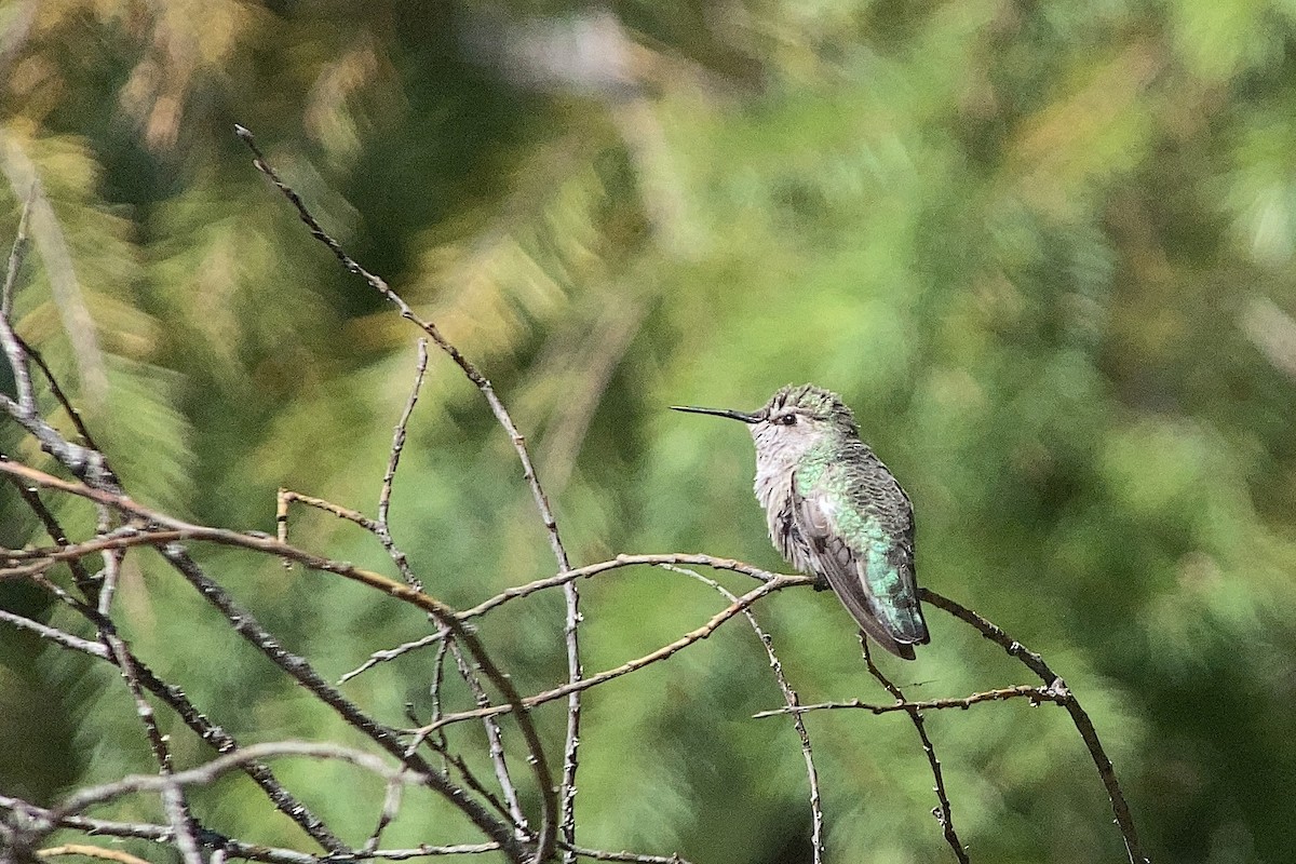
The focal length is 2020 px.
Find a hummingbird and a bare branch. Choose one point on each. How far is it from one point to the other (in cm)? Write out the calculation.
Hummingbird: at (837, 511), depth ≈ 49.4 cm
Bare branch: at (922, 705), depth ≈ 33.4 cm
Difference in the image plane ≈ 2.6 cm
Depth difference = 49.4 − 33.4 = 16.0 cm
Distance = √(difference in the image plane² + depth difference²) = √(2.6² + 16.0²) = 16.2 cm
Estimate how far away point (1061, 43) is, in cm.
57.8
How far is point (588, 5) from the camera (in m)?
0.678
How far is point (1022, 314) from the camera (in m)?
0.575
